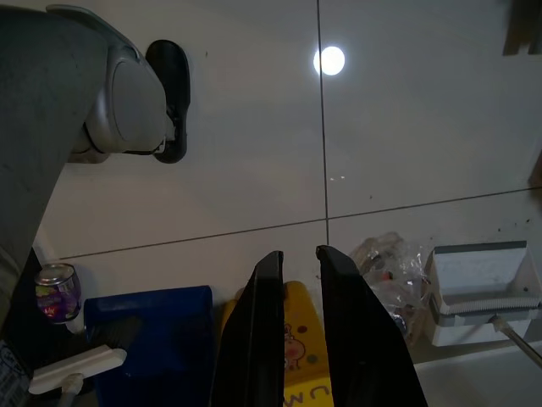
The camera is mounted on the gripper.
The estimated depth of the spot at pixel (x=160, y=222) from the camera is 64.4 centimetres.
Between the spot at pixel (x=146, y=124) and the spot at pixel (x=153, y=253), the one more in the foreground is the spot at pixel (x=146, y=124).
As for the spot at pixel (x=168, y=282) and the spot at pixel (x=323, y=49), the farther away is the spot at pixel (x=168, y=282).
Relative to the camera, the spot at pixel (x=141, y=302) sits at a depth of 69.2 centimetres.
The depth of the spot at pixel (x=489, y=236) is 71.7 centimetres.
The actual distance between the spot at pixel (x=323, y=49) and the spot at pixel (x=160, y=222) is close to 42.1 centimetres.
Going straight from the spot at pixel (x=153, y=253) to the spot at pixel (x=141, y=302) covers 11.1 centimetres.
